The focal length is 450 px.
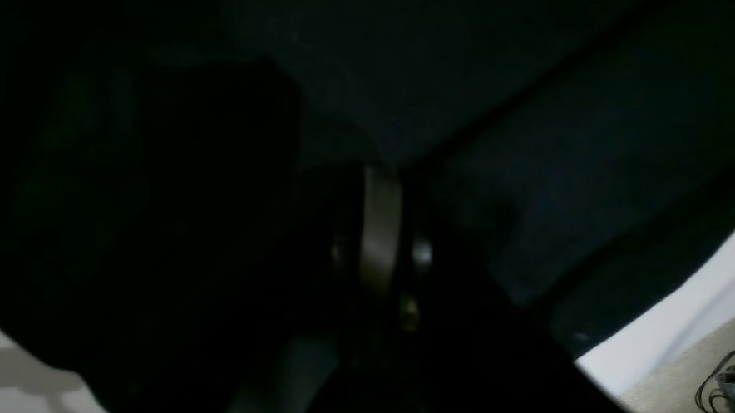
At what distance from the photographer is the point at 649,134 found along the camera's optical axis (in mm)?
149

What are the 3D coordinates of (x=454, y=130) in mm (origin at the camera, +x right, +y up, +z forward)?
(22, 19, 117)

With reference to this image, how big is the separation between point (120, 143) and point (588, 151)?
13.4 cm

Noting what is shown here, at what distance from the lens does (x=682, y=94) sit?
0.481 ft

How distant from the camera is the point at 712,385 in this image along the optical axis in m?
1.306

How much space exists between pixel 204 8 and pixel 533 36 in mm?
92

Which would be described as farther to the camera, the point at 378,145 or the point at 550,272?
the point at 550,272

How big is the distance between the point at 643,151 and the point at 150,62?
0.489 feet

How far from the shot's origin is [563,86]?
14.1cm

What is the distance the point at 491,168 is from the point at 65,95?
0.098 m

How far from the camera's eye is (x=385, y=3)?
0.417 ft

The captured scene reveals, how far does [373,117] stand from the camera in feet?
0.394

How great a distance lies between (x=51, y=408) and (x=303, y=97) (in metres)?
0.133

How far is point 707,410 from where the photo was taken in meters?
1.343

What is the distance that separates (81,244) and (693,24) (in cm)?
18.2

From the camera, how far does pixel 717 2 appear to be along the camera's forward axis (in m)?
0.141

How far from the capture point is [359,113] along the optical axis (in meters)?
0.120

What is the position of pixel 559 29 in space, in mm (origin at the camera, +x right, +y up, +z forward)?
(57, 52, 137)

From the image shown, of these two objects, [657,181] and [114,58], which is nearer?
[114,58]

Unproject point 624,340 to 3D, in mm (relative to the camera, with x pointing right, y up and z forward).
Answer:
(103, -54, 176)
